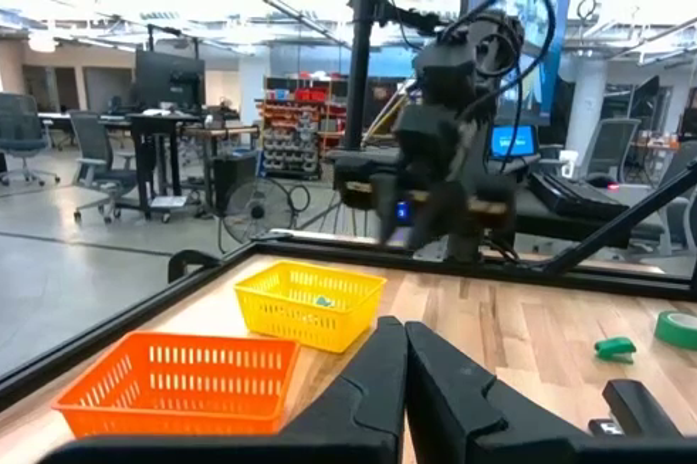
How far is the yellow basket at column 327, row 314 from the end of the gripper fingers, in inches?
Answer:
16.0 inches.
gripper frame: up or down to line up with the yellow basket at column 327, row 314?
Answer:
Down.
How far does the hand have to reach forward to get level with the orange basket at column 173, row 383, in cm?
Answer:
25.7 centimetres.
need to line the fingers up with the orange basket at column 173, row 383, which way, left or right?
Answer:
Left.
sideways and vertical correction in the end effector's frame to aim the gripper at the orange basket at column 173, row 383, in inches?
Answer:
7.2 inches to the left / 7.6 inches down.
